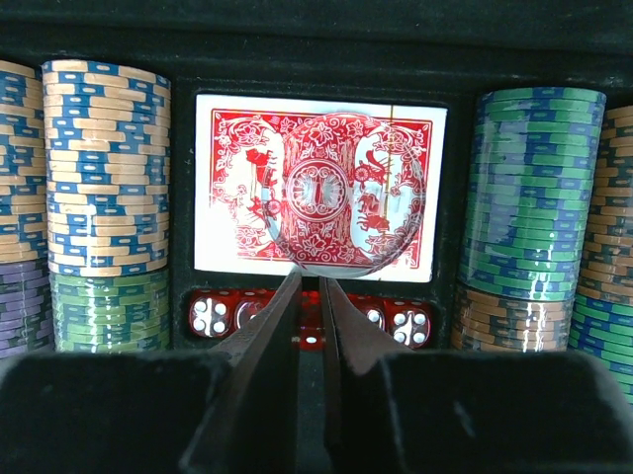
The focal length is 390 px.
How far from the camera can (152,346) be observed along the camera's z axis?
14.2cm

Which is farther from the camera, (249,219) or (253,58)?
(249,219)

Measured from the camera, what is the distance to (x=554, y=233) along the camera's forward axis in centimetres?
12.4

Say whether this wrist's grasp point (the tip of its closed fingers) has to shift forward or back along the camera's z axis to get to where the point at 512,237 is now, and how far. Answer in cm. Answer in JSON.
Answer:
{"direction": "back", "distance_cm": 2.2}

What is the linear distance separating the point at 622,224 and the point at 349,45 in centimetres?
11.0

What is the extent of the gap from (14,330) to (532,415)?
166 mm

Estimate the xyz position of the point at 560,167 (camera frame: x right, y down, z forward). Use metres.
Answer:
(0.077, -0.022, 0.120)

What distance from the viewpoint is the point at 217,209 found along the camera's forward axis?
0.473 ft

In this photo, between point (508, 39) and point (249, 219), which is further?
point (249, 219)

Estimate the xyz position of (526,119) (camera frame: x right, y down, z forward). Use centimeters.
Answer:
(6.7, -3.7, 12.1)

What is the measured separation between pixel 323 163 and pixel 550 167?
0.07 meters

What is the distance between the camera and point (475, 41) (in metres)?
0.12

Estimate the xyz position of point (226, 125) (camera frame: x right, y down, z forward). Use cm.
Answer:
(-3.2, -4.1, 13.9)

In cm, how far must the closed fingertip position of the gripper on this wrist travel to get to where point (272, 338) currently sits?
6.6

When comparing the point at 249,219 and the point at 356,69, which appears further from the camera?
the point at 249,219

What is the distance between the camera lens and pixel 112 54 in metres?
0.12

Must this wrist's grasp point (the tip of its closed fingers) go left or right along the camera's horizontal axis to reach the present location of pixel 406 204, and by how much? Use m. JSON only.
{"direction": "right", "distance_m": 0.035}

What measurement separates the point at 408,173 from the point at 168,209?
89 millimetres

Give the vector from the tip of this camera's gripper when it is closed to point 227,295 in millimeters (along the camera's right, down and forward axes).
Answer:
(-32, 5, 2)

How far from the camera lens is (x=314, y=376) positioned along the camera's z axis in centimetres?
17.0

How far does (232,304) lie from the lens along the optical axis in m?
0.15

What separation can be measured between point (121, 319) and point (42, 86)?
8.6 centimetres

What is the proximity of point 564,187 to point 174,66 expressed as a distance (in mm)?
132

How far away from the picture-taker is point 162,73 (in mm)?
131

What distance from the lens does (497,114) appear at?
0.13m
